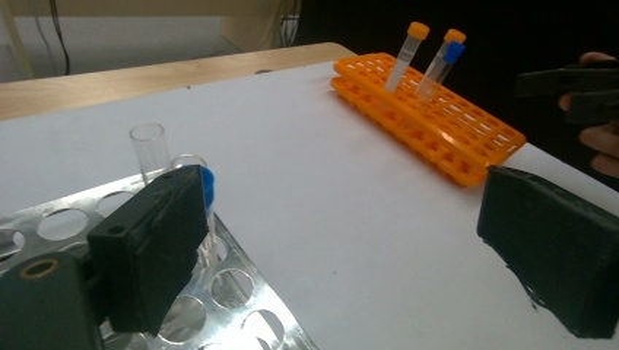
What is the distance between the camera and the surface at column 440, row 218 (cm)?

About 31.9 cm.

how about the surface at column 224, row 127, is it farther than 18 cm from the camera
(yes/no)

Yes.

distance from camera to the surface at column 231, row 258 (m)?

About 0.152 m.

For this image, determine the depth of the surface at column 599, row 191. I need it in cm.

About 43.0 cm.

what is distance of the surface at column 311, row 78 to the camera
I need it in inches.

About 19.1 in.

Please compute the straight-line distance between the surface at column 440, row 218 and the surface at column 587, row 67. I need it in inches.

About 8.4 in.

